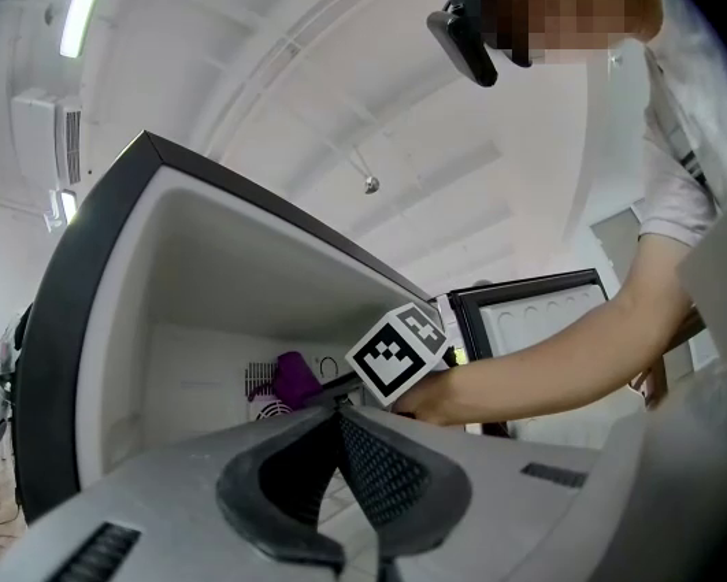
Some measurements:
The camera sees the point at (463, 255) at a depth of 4.31 m.
The camera sees the point at (504, 381) at a depth of 0.17 m.
The camera sees the point at (327, 158) at a depth of 2.36 m.
The camera sees the point at (301, 175) at a depth of 2.50 m.
The camera sees the point at (485, 353) at a depth of 0.30 m.
The camera sees the point at (507, 207) at a depth of 3.43 m.
